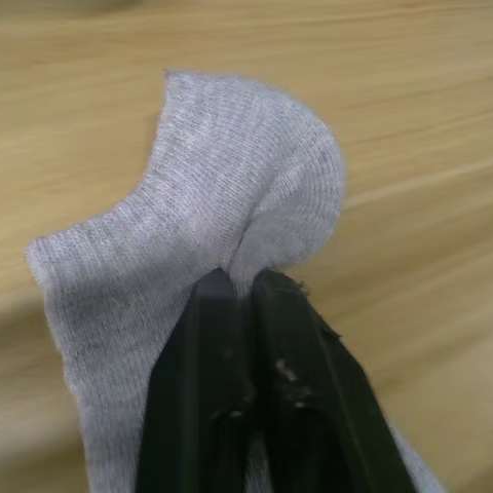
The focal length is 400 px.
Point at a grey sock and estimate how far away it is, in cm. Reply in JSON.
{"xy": [239, 192], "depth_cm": 9.8}
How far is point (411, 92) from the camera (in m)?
0.147
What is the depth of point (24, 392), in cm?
8.4
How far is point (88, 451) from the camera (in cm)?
8.0
